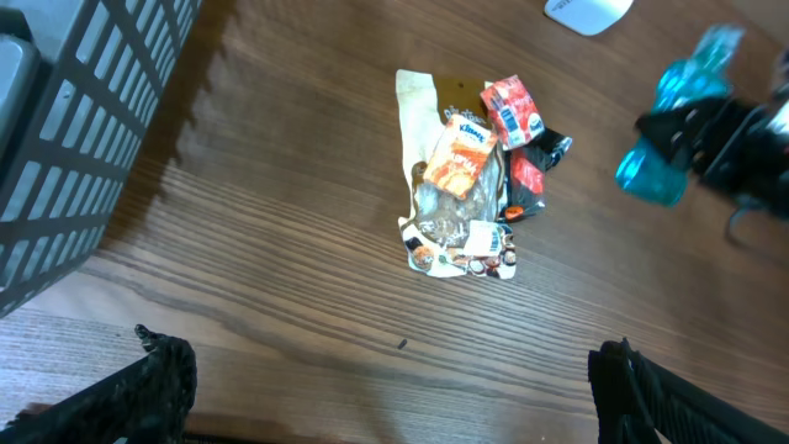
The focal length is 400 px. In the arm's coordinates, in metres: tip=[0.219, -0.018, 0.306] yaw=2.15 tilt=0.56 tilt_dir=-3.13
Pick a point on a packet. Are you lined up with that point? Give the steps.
Packet: at (513, 115)
Where the gripper would land: (290, 257)
Offset right in the picture ≈ 0.226 m
Offset up in the picture ≈ 0.154 m
Picture right, in the arm's axes = (cos(yaw), sin(yaw)) = (cos(2.15), sin(2.15)) = (-0.547, 0.837)
Picture up, in the arm's axes = (-sin(yaw), cos(yaw)) = (-0.837, -0.547)
Move = offset right × picture right + offset up × picture up = 0.226 × (-0.547, 0.837) + 0.154 × (-0.837, -0.547) = (-0.253, 0.105) m
Goal = tip + move = (0.219, -0.018) + (-0.253, 0.105) = (-0.034, 0.087) m
Length of the move = √((-0.253)² + 0.105²) = 0.274 m
Lined up (within 0.02 m)? 0.274 ≥ 0.02, so no
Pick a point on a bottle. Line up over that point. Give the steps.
Bottle: at (694, 80)
Where the gripper would land: (290, 257)
Offset right in the picture ≈ 0.329 m
Offset up in the picture ≈ 0.165 m
Picture right, in the arm's axes = (cos(yaw), sin(yaw)) = (cos(2.15), sin(2.15)) = (-0.547, 0.837)
Picture up, in the arm's axes = (-sin(yaw), cos(yaw)) = (-0.837, -0.547)
Move = offset right × picture right + offset up × picture up = 0.329 × (-0.547, 0.837) + 0.165 × (-0.837, -0.547) = (-0.318, 0.185) m
Goal = tip + move = (0.219, -0.018) + (-0.318, 0.185) = (-0.099, 0.167) m
Length of the move = √((-0.318)² + 0.185²) = 0.368 m
Already lined up (within 0.02 m)? 0.368 ≥ 0.02, so no
